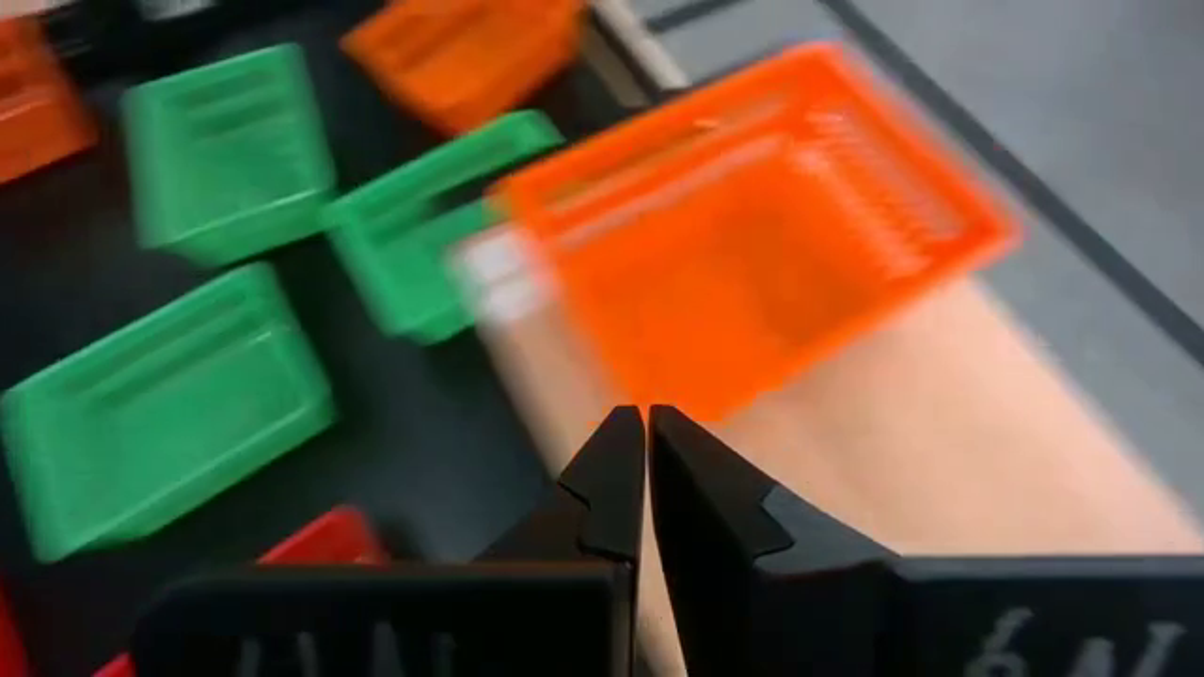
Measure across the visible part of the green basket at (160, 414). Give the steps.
True size ≈ 12.1 cm
Opposite edges: (113, 336), (200, 502)
Size in pixels = √((200 − 113)² + (502 − 336)²) = 187 px
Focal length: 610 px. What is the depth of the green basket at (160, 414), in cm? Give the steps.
Distance from the camera = focal length × true size / size in pixels = 610 × 12.1 / 187 = 39.5 cm
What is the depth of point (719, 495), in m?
0.071
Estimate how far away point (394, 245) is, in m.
0.435
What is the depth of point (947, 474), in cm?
29.4
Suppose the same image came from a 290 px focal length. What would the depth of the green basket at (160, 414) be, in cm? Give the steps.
Distance from the camera = focal length × true size / size in pixels = 290 × 12.1 / 187 = 18.8 cm
